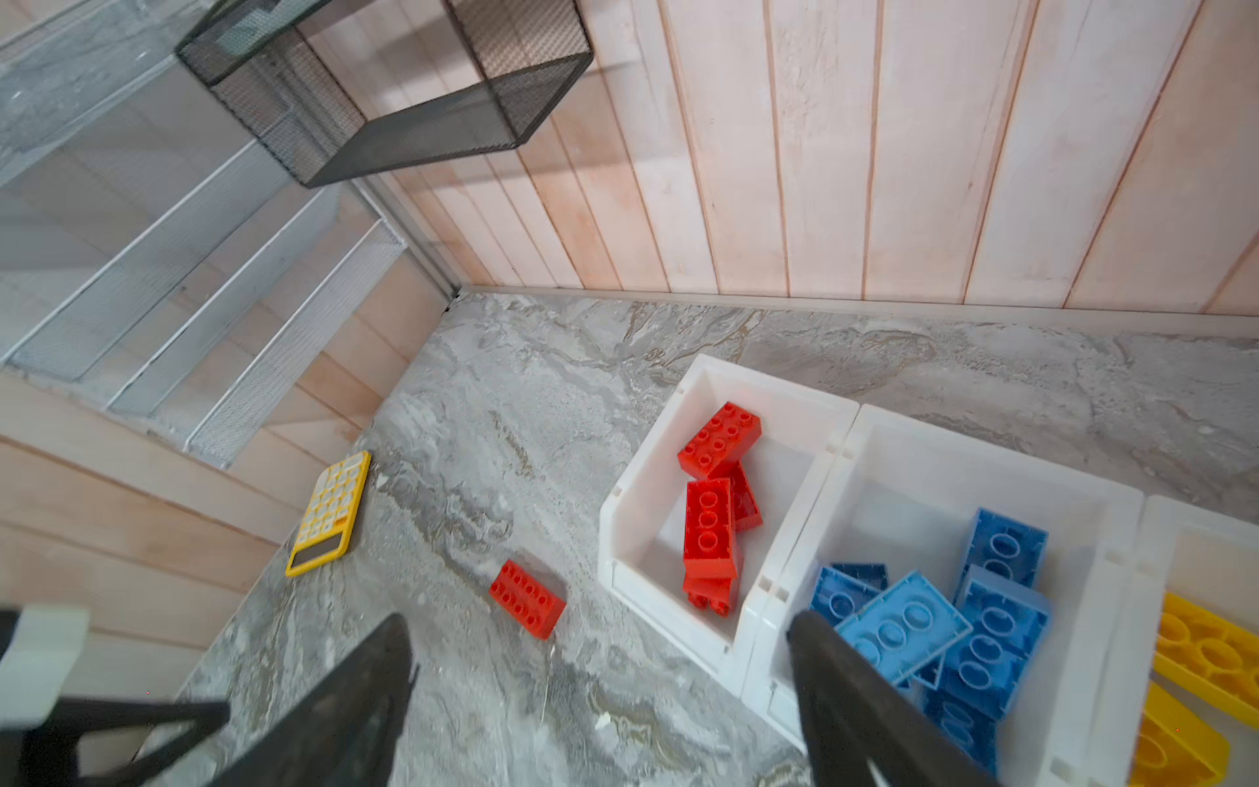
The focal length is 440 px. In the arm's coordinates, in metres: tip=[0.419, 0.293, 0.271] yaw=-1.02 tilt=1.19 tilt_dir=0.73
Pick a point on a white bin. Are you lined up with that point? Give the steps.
White bin: pixel (806, 419)
Going straight down, the gripper lands at: (760, 722)
Error right in the image: about 0.076 m
Error up in the image: about 0.159 m
Image right, in the arm's axes = (cos(yaw), sin(yaw)) = (cos(-1.02), sin(-1.02)) = (0.523, -0.852)
Image up, in the arm's axes = (-sin(yaw), cos(yaw)) = (0.852, 0.523)
Move = error right * image right + error up * image up = 0.076 * (0.523, -0.852) + 0.159 * (0.852, 0.523) = (0.175, 0.018) m
Goal = tip + move = (0.419, 0.293) + (0.175, 0.018) = (0.594, 0.311) m
Distance to move = sqrt(0.175^2 + 0.018^2) = 0.176 m
Lined up (within 0.02 m)? 0.176 >= 0.02, so no
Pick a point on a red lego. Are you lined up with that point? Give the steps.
Red lego: pixel (518, 591)
Going straight down, the gripper lands at: (760, 722)
Error right in the image: about -0.178 m
Error up in the image: about 0.089 m
Image right, in the arm's axes = (cos(yaw), sin(yaw)) = (cos(-1.02), sin(-1.02)) = (0.523, -0.852)
Image up, in the arm's axes = (-sin(yaw), cos(yaw)) = (0.852, 0.523)
Move = error right * image right + error up * image up = -0.178 * (0.523, -0.852) + 0.089 * (0.852, 0.523) = (-0.017, 0.198) m
Goal = tip + move = (0.419, 0.293) + (-0.017, 0.198) = (0.402, 0.491) m
Distance to move = sqrt((-0.017)^2 + 0.198^2) = 0.199 m
Lined up (within 0.02 m)? 0.199 >= 0.02, so no
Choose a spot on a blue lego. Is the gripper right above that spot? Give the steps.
Blue lego: pixel (907, 627)
Going straight down, the gripper lands at: (760, 722)
Error right in the image: about 0.089 m
Error up in the image: about 0.031 m
Image right, in the arm's axes = (cos(yaw), sin(yaw)) = (cos(-1.02), sin(-1.02)) = (0.523, -0.852)
Image up, in the arm's axes = (-sin(yaw), cos(yaw)) = (0.852, 0.523)
Move = error right * image right + error up * image up = 0.089 * (0.523, -0.852) + 0.031 * (0.852, 0.523) = (0.073, -0.060) m
Goal = tip + move = (0.419, 0.293) + (0.073, -0.060) = (0.492, 0.233) m
Distance to move = sqrt(0.073^2 + (-0.060)^2) = 0.094 m
Lined up (within 0.02 m)? 0.094 >= 0.02, so no
